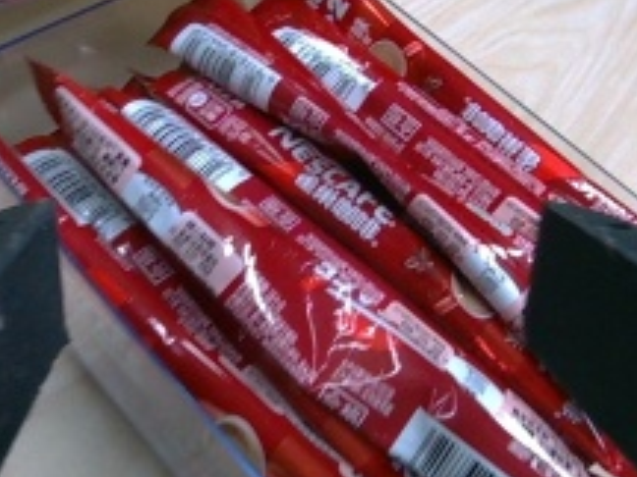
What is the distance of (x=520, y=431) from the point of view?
126mm

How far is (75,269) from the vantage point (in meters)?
0.13

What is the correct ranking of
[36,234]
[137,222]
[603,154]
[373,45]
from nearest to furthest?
[36,234], [137,222], [373,45], [603,154]

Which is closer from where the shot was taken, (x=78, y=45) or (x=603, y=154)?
(x=78, y=45)

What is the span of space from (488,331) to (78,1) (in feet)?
0.40

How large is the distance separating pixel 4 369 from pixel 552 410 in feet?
0.36

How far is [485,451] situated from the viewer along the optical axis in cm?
12.1

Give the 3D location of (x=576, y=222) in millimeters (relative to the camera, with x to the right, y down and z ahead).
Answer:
(34, -2, 91)

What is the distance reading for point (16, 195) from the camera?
0.456 feet

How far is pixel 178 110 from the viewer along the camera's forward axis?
16.9 cm

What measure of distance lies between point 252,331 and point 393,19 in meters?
0.10

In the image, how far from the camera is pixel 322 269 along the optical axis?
13.9 cm

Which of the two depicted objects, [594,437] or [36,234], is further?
[594,437]

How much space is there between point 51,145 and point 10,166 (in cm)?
1.8

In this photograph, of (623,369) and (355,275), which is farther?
(355,275)

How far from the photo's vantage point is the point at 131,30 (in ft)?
0.55

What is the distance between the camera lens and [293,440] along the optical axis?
0.12 metres

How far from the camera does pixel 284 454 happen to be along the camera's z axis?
11.6cm

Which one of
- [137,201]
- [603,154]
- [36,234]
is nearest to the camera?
[36,234]

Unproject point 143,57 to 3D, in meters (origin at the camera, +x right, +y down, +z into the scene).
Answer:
(-0.051, -0.052, 0.177)

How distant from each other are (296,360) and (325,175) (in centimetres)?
5.1

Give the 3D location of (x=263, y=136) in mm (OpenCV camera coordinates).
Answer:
(-14, -26, 163)

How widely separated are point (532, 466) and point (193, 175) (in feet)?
0.28
